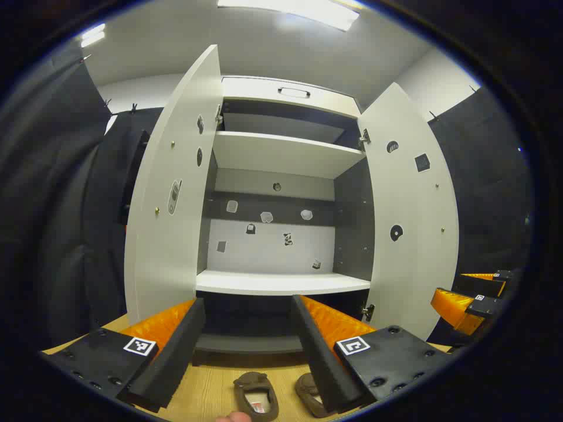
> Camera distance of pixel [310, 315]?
11.4 cm
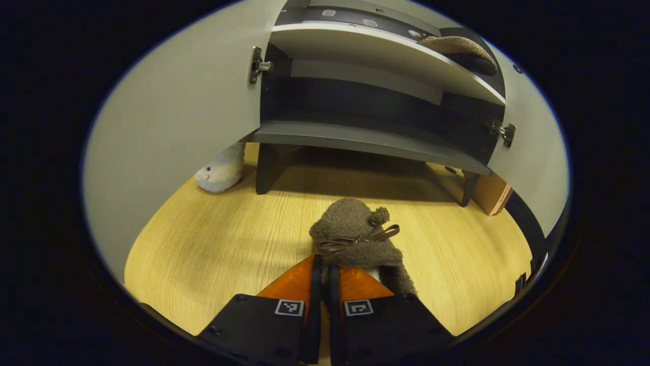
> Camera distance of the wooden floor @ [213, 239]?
18.1 cm
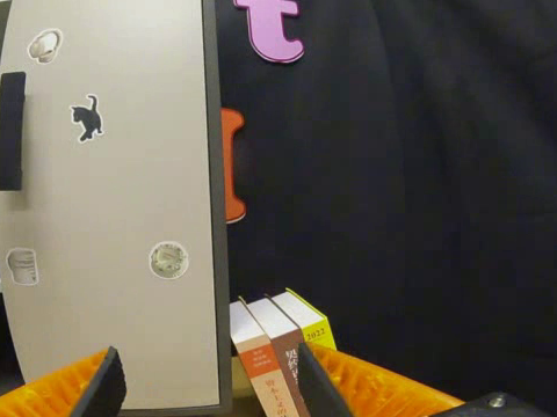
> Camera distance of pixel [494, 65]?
70.7 cm
